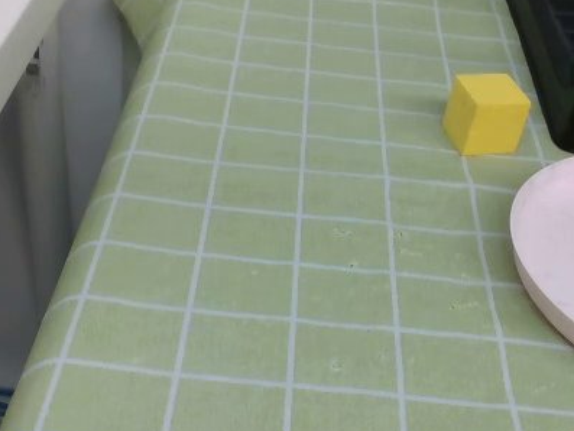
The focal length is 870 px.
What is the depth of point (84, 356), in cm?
38.6
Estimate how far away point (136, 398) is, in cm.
37.0
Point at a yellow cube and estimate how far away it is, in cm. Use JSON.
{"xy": [486, 116], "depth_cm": 52.9}
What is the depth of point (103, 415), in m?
0.36
